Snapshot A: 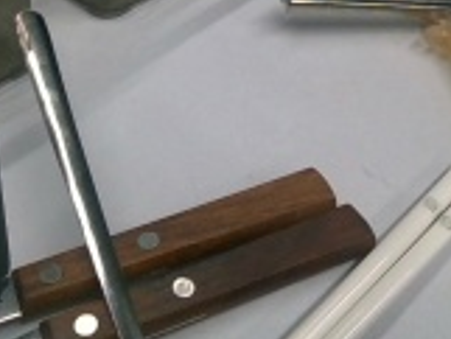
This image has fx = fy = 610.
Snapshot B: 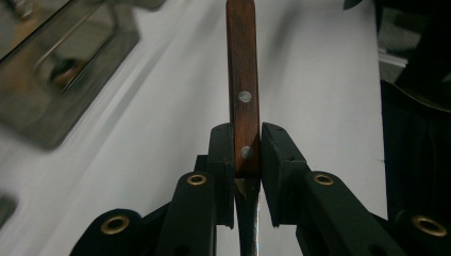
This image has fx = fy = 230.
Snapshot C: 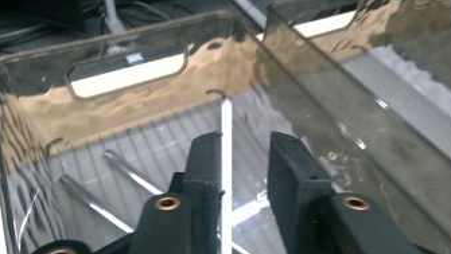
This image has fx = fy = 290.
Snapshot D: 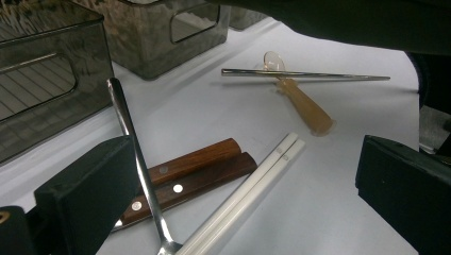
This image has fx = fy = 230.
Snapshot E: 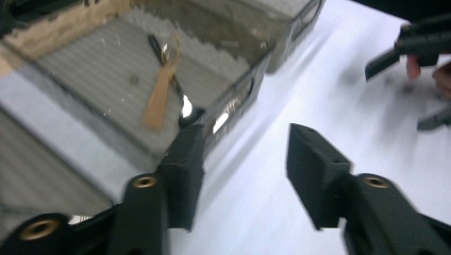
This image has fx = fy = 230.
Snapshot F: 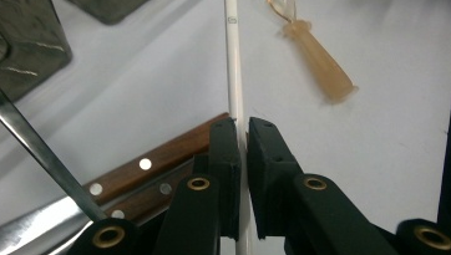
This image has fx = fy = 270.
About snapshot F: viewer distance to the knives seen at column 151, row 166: 5.7 inches
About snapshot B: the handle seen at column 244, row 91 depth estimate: 3.8 inches
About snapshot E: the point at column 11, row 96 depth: 9.5 inches
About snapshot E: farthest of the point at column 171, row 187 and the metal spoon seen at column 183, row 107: the metal spoon seen at column 183, row 107
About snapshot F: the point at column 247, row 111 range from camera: 7.3 inches
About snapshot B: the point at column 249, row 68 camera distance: 3.9 inches
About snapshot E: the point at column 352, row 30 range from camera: 15.0 inches
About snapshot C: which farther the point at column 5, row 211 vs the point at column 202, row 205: the point at column 5, row 211
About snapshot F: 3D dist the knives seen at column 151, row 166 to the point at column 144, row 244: 3.5 inches
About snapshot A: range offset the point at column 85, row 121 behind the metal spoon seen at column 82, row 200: 1.7 inches
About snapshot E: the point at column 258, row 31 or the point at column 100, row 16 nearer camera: the point at column 258, row 31
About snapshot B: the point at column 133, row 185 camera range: 6.7 inches
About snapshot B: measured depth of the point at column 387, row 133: 11.6 inches
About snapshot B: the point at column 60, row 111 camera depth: 6.8 inches
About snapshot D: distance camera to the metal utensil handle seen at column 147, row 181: 5.8 inches
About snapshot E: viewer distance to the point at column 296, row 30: 10.8 inches
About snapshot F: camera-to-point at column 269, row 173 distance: 3.0 inches
